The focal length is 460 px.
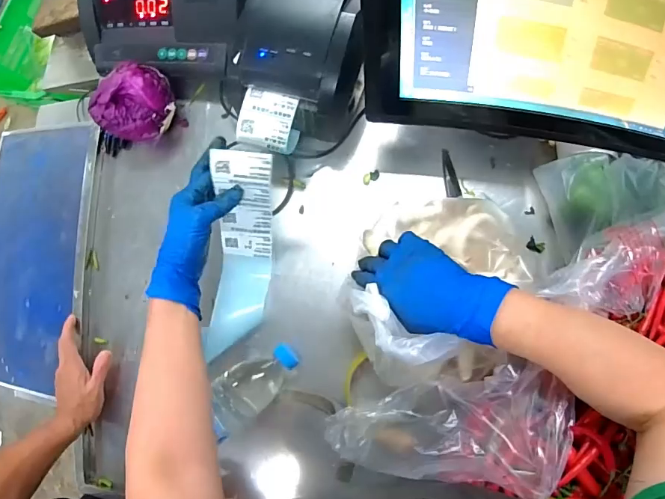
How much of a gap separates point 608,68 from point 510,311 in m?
0.286

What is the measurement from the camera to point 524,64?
417mm

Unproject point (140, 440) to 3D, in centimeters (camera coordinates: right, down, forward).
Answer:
(-16.9, 16.9, 35.9)

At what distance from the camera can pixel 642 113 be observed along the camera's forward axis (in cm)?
42.4

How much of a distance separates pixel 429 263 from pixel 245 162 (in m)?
0.207

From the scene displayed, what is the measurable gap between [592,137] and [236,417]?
574mm

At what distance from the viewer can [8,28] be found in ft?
4.336

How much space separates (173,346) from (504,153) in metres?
0.464

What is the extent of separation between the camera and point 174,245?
45.5 centimetres

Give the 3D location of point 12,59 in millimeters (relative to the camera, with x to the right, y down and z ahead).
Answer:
(-1278, -837, 1447)

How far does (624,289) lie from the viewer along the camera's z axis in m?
0.362

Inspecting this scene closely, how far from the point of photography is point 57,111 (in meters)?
1.021

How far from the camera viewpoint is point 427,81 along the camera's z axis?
45.4 centimetres

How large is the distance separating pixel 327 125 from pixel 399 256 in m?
0.191

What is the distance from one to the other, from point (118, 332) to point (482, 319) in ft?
1.572

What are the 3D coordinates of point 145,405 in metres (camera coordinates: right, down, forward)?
(-0.172, 0.142, 0.383)

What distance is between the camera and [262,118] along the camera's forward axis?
50.8 cm

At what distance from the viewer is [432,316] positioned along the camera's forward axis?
1.324 feet
